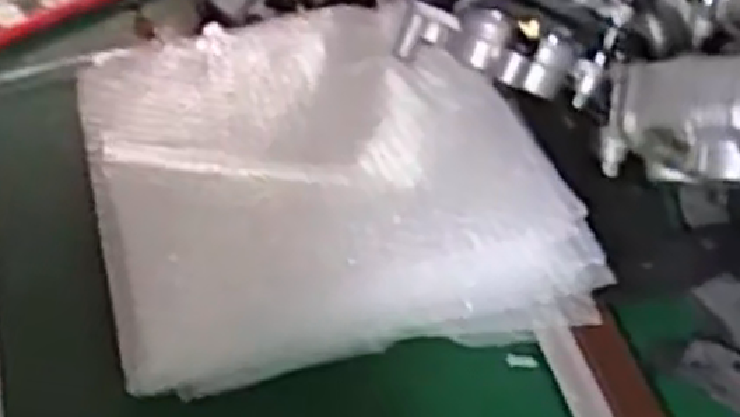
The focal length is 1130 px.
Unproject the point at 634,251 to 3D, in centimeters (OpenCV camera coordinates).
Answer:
(13.1, 2.1, 56.6)

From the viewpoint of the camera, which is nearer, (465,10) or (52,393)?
(52,393)

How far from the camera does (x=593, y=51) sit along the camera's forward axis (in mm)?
612

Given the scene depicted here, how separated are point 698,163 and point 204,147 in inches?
9.62

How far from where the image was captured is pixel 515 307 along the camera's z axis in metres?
0.53

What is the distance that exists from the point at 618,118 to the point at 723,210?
73 millimetres

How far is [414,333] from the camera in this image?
0.52 metres

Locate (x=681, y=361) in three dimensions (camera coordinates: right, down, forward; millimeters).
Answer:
(147, 72, 539)

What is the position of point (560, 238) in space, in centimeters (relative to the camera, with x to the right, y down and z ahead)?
(8.5, 1.3, 51.0)

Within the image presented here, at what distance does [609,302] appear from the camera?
21.70 inches

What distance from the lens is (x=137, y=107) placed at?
58.5cm

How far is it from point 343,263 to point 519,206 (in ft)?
0.28

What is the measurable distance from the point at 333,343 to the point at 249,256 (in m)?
0.05

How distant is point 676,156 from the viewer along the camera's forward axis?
0.56 m

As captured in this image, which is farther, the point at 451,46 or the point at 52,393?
the point at 451,46

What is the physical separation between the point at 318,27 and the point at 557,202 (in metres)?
0.18

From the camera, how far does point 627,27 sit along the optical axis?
0.62 m

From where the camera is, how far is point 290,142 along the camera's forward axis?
0.55 metres

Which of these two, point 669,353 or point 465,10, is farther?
point 465,10

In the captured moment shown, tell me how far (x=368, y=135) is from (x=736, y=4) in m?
0.20

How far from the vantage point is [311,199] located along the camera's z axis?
1.695 feet
